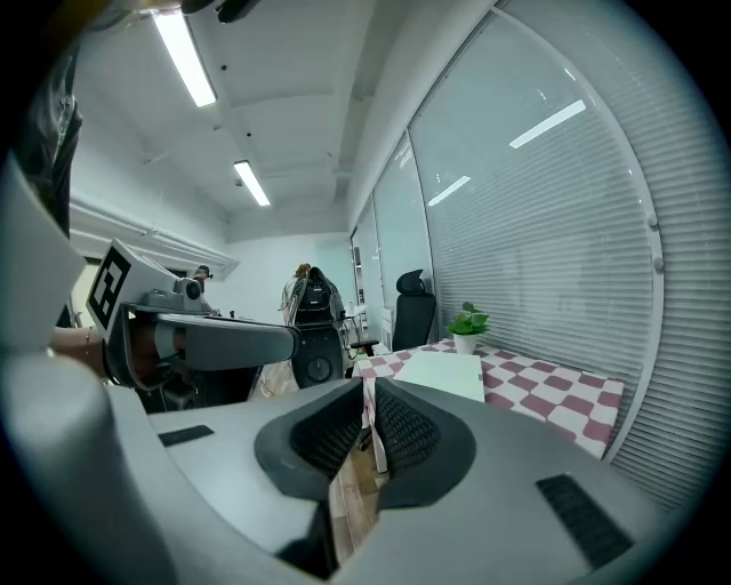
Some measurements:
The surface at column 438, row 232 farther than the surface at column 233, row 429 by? 1.02 m
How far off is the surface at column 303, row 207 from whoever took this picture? 3.90 m
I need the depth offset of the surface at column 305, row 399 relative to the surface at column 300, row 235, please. -3.80 m
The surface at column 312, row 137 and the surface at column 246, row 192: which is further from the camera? the surface at column 246, row 192
